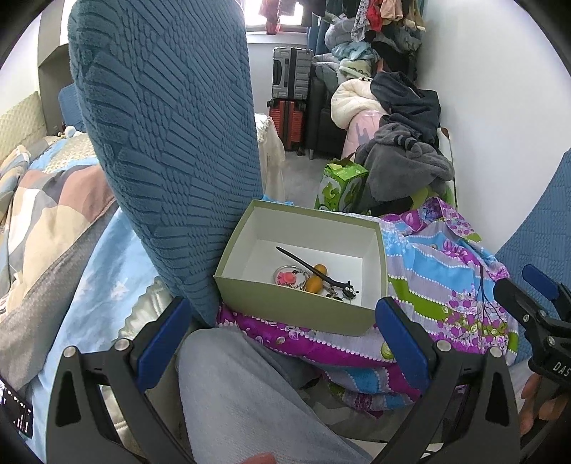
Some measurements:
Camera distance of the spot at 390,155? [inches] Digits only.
28.4
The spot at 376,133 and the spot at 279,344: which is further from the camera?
spot at 376,133
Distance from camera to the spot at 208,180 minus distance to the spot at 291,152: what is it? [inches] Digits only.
-54.3
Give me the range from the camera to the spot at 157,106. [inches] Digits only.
6.1
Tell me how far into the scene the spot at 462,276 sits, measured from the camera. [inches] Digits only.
16.3
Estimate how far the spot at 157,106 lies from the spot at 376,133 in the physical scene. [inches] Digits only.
35.4
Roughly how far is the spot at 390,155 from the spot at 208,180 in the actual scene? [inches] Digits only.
27.9
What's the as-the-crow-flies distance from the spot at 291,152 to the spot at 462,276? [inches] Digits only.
59.7
